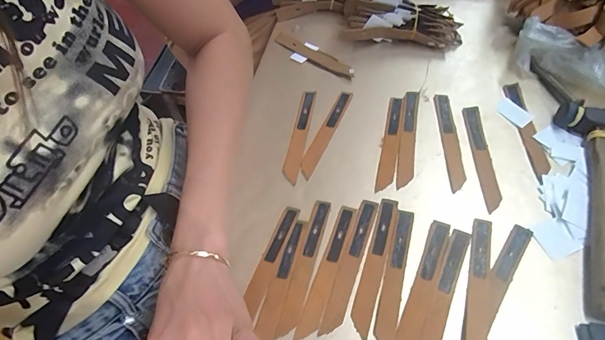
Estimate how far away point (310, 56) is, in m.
0.462
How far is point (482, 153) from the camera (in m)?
0.370
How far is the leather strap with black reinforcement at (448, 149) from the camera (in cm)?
38.6
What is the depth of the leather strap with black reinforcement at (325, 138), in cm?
40.2
